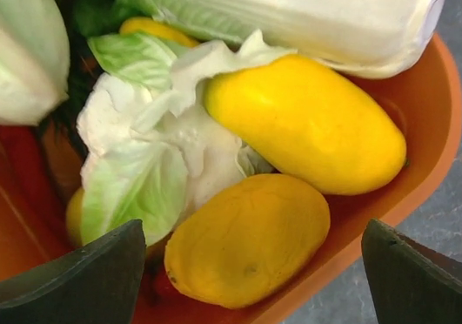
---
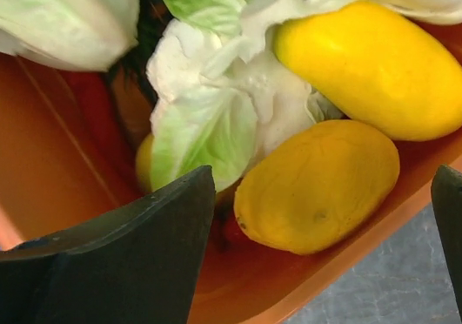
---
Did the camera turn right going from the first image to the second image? no
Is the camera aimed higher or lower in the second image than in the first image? lower
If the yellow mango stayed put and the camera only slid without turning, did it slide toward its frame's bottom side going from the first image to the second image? yes
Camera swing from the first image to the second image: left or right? left
